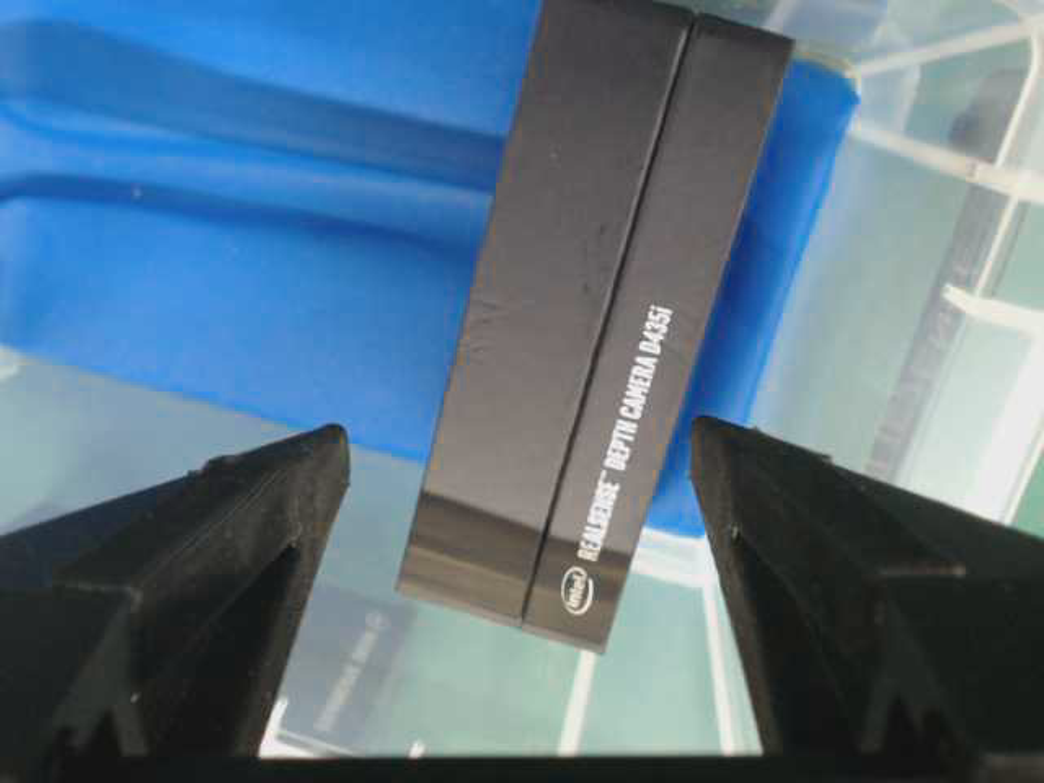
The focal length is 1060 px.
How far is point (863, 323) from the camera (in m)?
0.259
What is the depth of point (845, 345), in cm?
26.9
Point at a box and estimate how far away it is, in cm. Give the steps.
Pixel: (604, 309)
Opposite edges: (475, 280), (697, 347)
Size in the image = sqrt((697 - 475)**2 + (347 - 280)**2) = 232 px
Actual size ~ 5.1 cm
Depth = focal length * actual size / size in the image = 1060 * 5.1 / 232 = 23.3 cm
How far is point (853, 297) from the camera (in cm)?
26.9
